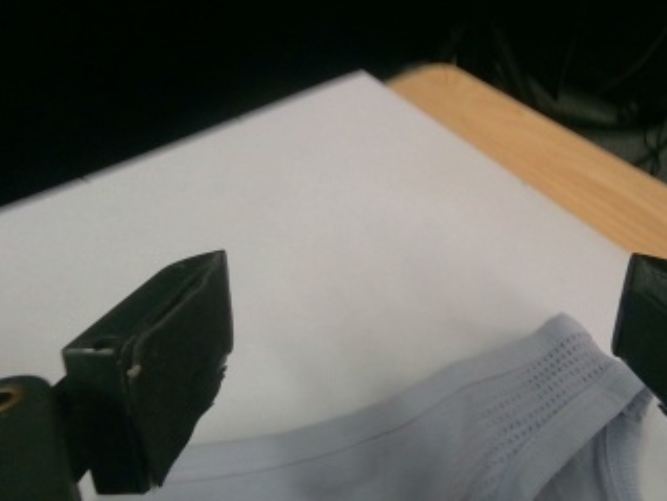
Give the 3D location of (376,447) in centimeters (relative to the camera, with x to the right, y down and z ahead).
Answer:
(1.5, 6.8, 15.5)

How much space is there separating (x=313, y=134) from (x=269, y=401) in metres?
0.21

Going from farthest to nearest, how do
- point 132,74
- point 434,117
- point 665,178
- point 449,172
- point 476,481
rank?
point 665,178 → point 132,74 → point 434,117 → point 449,172 → point 476,481

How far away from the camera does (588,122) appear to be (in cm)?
134.9

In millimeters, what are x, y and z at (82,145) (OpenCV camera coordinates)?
(-310, -131, 592)

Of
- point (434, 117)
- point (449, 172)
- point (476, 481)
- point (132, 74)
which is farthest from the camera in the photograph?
point (132, 74)

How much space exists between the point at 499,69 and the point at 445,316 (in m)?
1.18

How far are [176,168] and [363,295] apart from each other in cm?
18.4

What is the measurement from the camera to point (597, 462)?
7.06 inches

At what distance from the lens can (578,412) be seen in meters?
0.17

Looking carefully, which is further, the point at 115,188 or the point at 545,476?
the point at 115,188

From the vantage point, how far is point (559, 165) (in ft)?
1.09

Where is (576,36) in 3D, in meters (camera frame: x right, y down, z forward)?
(0.649, -0.572, 1.147)

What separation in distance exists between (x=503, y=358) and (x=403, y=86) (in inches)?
12.51

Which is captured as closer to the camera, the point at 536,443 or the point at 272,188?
the point at 536,443

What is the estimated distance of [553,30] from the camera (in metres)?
1.16

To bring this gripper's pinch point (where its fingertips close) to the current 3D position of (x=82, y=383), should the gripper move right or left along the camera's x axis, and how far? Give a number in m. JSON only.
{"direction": "left", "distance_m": 0.053}

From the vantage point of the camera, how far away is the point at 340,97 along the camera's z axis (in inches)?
15.40

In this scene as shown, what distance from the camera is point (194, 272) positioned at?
0.08 meters

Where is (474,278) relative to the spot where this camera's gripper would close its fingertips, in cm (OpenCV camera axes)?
(6.1, 1.0, 14.1)

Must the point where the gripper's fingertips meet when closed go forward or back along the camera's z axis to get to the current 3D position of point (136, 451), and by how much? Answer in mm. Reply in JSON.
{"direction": "back", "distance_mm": 46}

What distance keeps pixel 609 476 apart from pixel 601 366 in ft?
0.15

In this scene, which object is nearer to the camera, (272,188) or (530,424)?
(530,424)

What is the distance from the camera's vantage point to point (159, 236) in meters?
0.30

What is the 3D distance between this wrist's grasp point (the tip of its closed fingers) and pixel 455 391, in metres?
0.07

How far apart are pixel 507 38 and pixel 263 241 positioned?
47.31 inches

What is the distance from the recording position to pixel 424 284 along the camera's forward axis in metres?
0.25
